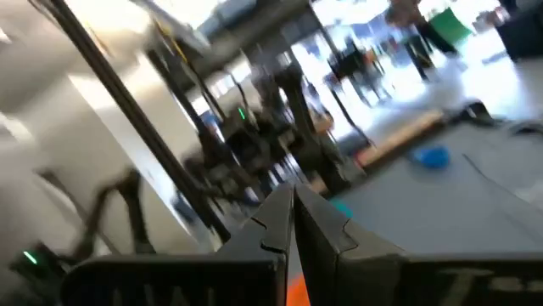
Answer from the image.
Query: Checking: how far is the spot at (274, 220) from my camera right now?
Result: 0.08 m
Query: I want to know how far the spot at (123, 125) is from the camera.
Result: 2.73 m
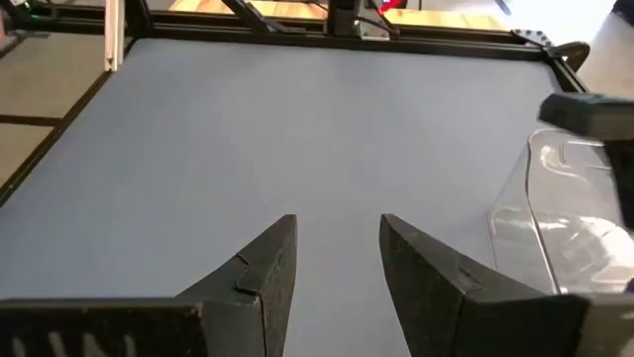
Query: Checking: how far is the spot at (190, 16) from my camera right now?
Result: 0.58 m
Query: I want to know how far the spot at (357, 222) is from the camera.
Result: 0.33 m
